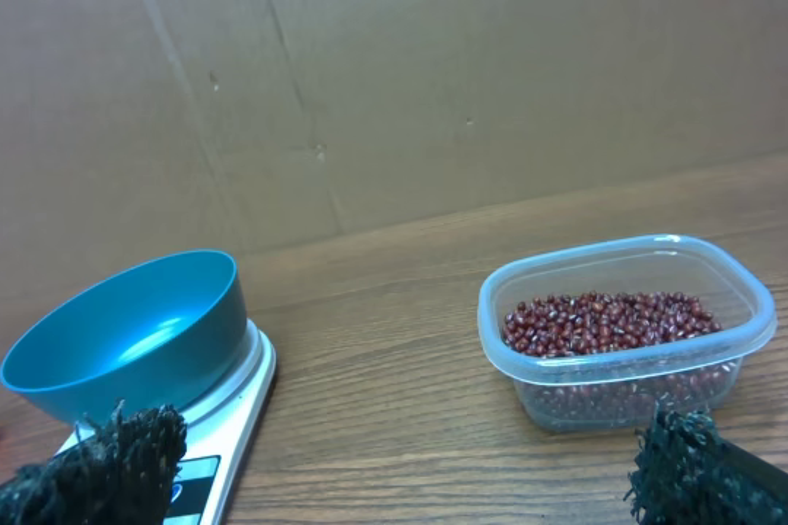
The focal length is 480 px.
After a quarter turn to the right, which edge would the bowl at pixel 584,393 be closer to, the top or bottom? bottom
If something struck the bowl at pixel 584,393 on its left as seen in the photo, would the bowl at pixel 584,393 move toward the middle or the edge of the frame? the edge
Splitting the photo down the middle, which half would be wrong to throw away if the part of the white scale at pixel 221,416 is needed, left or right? left
